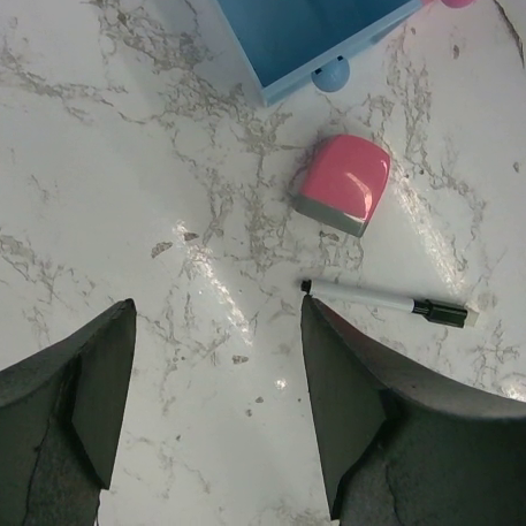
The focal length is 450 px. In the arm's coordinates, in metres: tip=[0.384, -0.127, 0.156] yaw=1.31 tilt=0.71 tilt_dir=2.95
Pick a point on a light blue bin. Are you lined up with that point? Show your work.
Light blue bin: pixel (298, 24)
Going straight down, the gripper lands at: (234, 242)
Error right in the image: about 0.038 m
Error up in the image: about 0.127 m
Image right, in the arm's axes = (cos(yaw), sin(yaw)) = (cos(1.31), sin(1.31)) = (0.258, 0.966)
Image up, in the arm's axes = (-sin(yaw), cos(yaw)) = (-0.966, 0.258)
Move = error right * image right + error up * image up = 0.038 * (0.258, 0.966) + 0.127 * (-0.966, 0.258) = (-0.113, 0.069) m
New position = tip + move = (0.384, -0.127) + (-0.113, 0.069) = (0.271, -0.058) m
Length of the move = sqrt((-0.113)^2 + 0.069^2) = 0.132 m
Lined up (within 0.02 m)? 0.132 >= 0.02, so no
